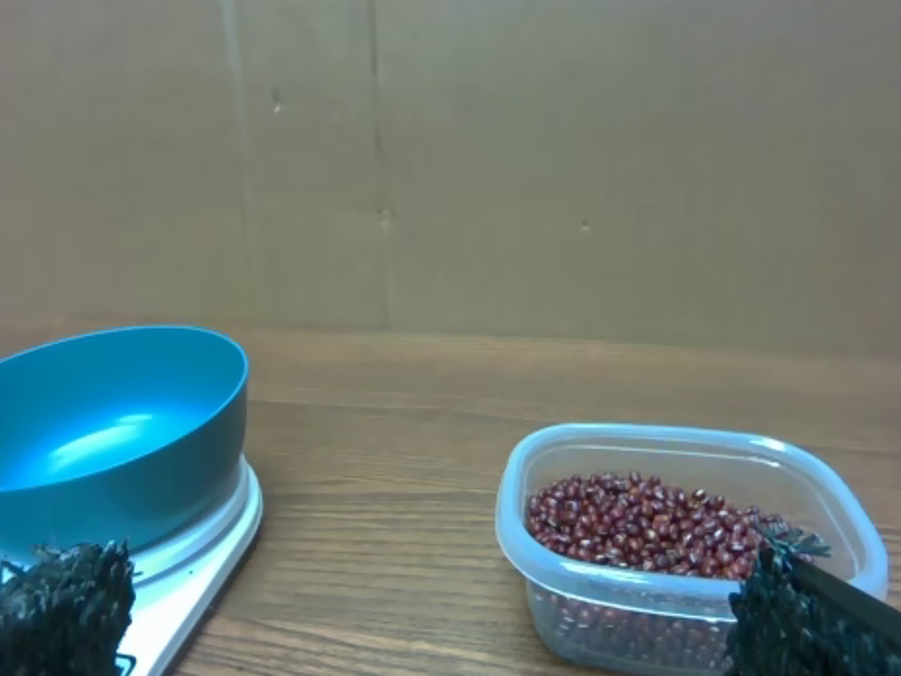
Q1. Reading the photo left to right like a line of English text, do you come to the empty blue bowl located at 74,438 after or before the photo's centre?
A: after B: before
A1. B

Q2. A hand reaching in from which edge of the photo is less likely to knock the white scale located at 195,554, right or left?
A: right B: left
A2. A

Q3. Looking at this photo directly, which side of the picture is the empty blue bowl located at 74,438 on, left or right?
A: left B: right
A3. A

